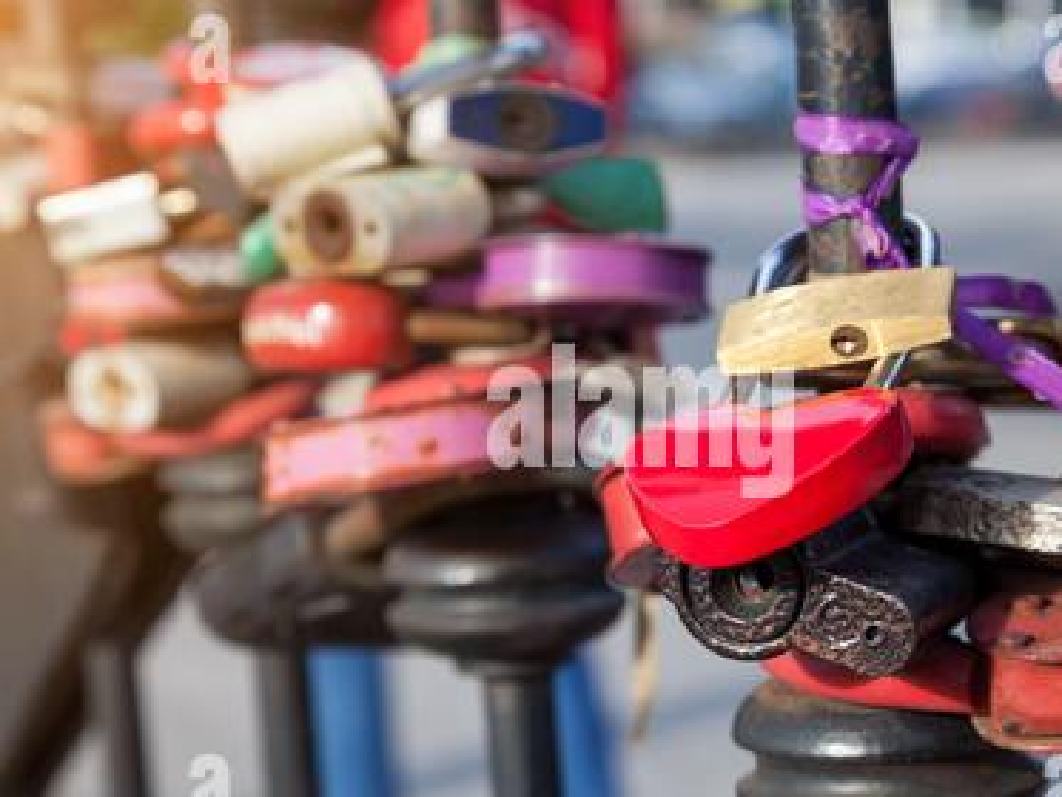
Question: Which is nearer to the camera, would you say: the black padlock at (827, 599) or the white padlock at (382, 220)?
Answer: the black padlock

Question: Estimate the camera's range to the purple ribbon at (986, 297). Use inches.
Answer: 31.2 inches

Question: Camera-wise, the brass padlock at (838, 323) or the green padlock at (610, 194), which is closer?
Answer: the brass padlock

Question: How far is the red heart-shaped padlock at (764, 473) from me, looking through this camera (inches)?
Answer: 27.2 inches

